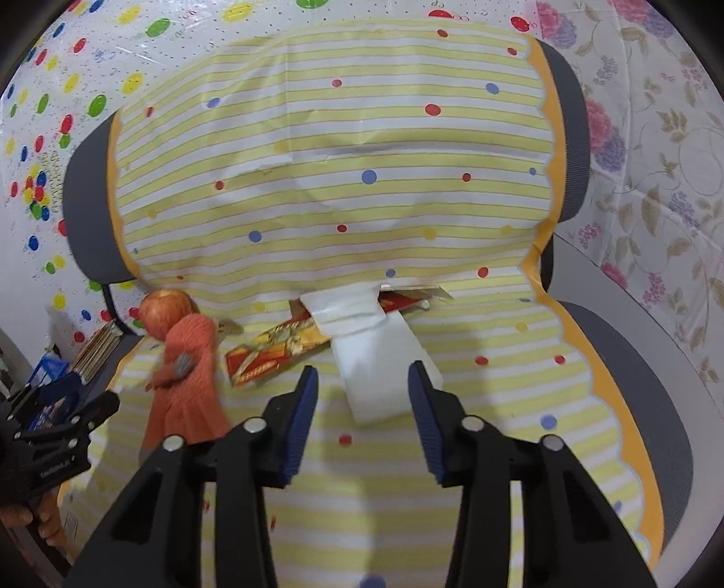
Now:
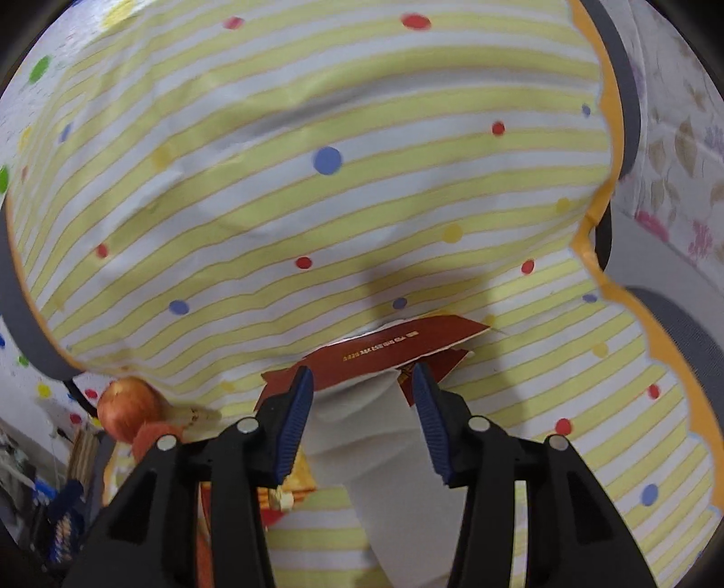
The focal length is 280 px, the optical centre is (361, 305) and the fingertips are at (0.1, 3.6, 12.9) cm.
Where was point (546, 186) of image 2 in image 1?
[495, 216]
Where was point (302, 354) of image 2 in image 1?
[320, 291]
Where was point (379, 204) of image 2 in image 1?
[390, 206]
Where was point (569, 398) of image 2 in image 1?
[490, 347]
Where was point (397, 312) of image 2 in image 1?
[388, 279]
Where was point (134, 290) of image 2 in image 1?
[233, 215]
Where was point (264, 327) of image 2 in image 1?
[304, 264]
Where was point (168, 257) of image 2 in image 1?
[265, 202]
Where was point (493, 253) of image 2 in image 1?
[456, 253]
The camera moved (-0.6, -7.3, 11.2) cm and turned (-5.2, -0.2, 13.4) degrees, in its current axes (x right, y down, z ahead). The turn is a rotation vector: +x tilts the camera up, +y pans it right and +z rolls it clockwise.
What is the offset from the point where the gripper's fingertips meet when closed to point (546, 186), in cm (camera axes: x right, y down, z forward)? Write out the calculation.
In image 1: (495, 216)
Lens distortion: too large to triangulate
Depth ~ 14.3 cm
Right of the camera ~ 12.3 cm
Down from the camera ~ -7.9 cm
From the fingertips = (right, down, depth) - fingertips = (12.3, -7.9, 14.3) - (0.1, 3.6, 12.9) = (12.2, -11.5, 1.4) cm
Is that point where the fingertips would close? no
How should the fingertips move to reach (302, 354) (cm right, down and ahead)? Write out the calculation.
In image 1: (320, 291)
Lens distortion: small
With the camera's turn undone = (320, 291) rotated by (5.2, 0.2, -13.4) degrees = (316, 275)
Disparity in y = 275 - 354 = -79 px
Pixels from centre = 275 - 305 = -30 px
Depth = (focal length * move down - pixels from centre * move ahead) / disparity = (280 * (-7.3) - (-30) * 11.2) / (-79) = (-2044 - (-336)) / (-79) = -1708 / (-79) = 21.6 cm
Right of the camera ~ -4.7 cm
Down from the camera ~ 3.9 cm
From the fingertips = (right, down, depth) - fingertips = (-4.7, 3.9, 21.6) - (0.1, 3.6, 12.9) = (-4.8, 0.3, 8.7) cm
Is that point where the fingertips would close? no
